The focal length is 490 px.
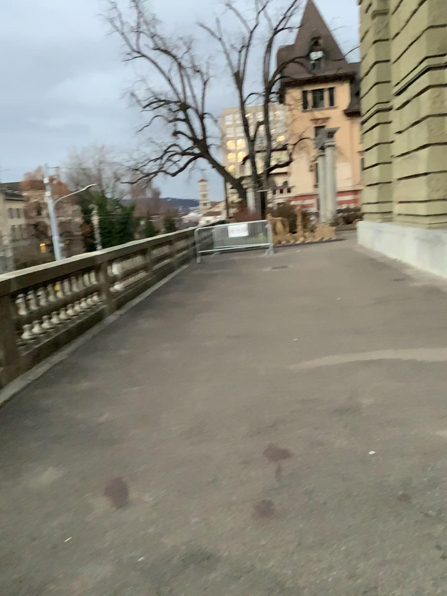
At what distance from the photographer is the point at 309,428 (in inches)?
130

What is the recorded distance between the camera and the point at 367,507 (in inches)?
93.5

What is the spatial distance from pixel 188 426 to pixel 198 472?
0.70m

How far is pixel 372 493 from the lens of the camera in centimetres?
248

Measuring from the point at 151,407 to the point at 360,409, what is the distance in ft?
5.47

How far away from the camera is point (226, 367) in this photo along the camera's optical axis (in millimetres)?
4777

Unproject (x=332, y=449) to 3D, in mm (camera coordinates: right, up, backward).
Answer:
(667, -953, -2973)

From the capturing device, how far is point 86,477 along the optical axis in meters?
3.04

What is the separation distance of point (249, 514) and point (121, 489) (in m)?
0.82

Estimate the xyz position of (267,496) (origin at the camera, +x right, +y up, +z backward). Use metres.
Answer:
(0.24, -1.07, -2.58)

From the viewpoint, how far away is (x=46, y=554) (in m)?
2.37

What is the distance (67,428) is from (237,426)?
137cm

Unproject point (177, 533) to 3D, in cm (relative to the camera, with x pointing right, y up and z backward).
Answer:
(-22, -117, -238)

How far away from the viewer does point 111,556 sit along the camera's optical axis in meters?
2.28

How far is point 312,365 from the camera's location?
454 cm

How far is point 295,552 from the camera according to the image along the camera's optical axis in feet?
7.00
